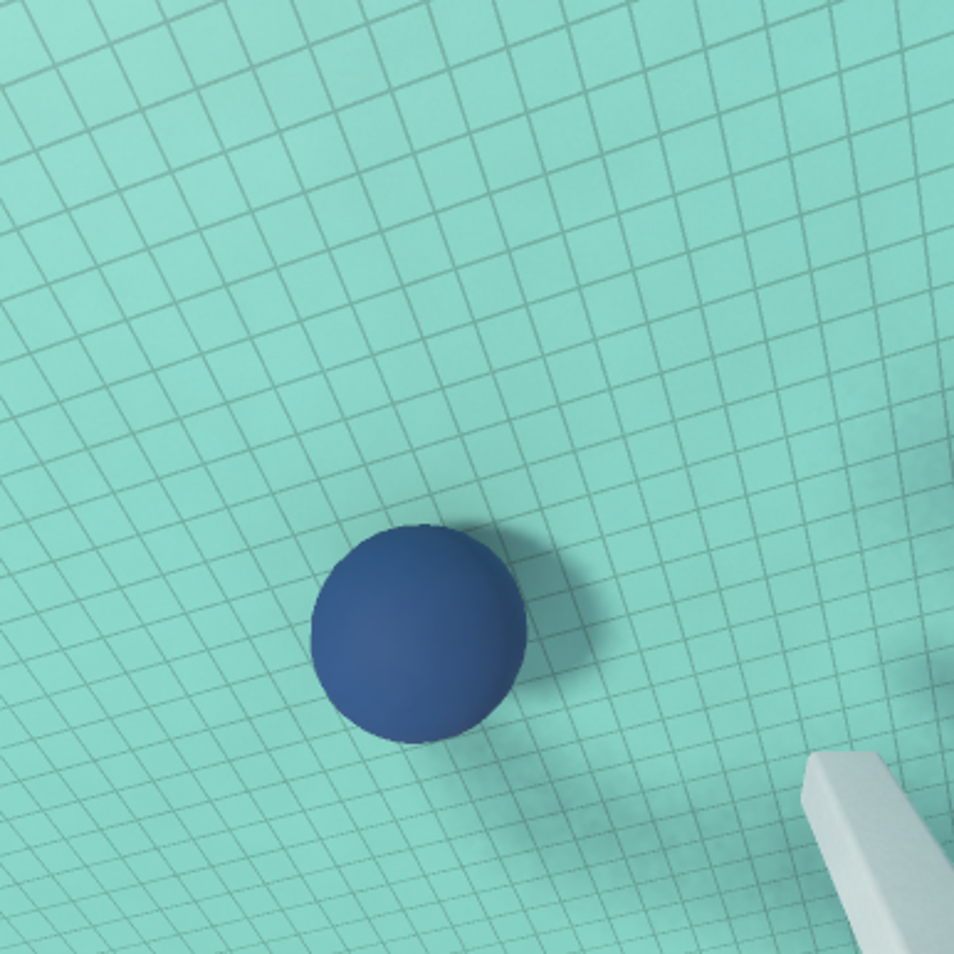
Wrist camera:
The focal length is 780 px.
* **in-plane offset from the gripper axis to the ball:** right by 0.000 m and up by 0.003 m
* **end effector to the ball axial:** 0.028 m
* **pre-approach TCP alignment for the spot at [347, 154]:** left by 0.012 m and up by 0.075 m
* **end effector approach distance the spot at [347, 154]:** 0.064 m
